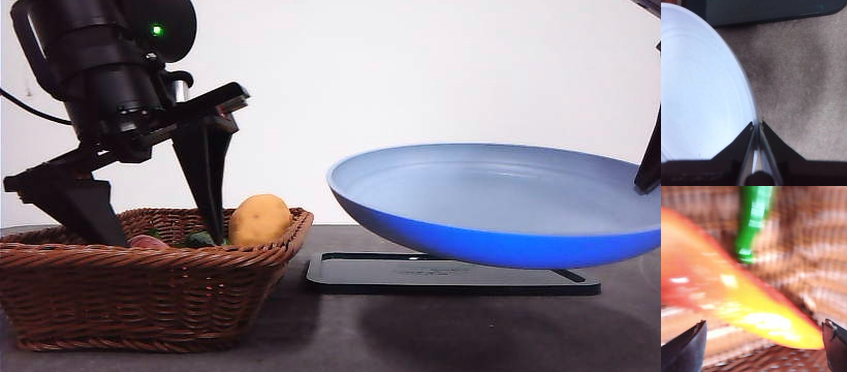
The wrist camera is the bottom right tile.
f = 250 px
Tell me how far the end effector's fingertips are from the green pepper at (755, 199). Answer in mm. Roughly 66 millimeters.
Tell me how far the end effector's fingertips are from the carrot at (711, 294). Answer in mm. Roughly 34 millimeters.
